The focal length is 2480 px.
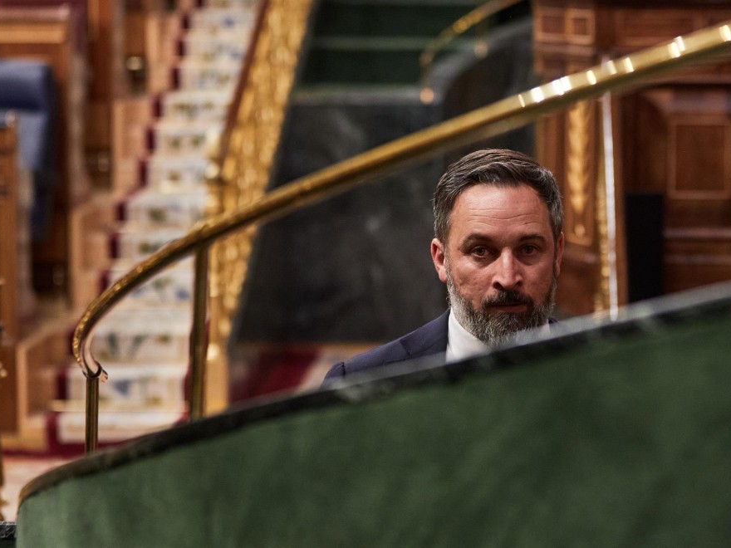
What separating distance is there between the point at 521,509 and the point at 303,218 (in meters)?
11.0

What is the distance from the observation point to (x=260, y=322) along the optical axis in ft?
44.1

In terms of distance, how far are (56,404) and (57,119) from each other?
2190mm

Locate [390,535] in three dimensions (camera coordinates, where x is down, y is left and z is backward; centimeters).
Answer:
(31, -3, -289)

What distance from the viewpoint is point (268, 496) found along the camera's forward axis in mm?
3063

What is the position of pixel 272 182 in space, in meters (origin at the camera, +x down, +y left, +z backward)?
(-0.49, 0.50, -13.15)

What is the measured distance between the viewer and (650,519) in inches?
104

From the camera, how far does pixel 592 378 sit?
8.53ft

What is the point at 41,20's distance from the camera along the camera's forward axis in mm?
11899

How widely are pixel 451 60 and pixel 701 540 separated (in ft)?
39.2

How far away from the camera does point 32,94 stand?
11.5 meters

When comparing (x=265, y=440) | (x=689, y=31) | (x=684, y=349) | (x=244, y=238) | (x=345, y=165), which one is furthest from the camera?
(x=244, y=238)

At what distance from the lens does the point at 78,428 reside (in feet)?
32.1

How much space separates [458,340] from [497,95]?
35.7 feet

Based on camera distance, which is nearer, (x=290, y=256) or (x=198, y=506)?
(x=198, y=506)

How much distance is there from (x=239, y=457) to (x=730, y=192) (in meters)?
6.22

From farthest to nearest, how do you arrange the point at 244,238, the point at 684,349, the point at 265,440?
the point at 244,238
the point at 265,440
the point at 684,349

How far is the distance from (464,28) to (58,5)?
9.32ft

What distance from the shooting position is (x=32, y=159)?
11.1 meters

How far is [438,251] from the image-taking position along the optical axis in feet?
12.4

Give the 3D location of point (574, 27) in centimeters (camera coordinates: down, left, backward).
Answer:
(-93, -79, -939)

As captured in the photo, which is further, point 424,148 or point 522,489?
point 424,148

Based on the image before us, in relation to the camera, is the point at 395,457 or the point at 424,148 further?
the point at 424,148
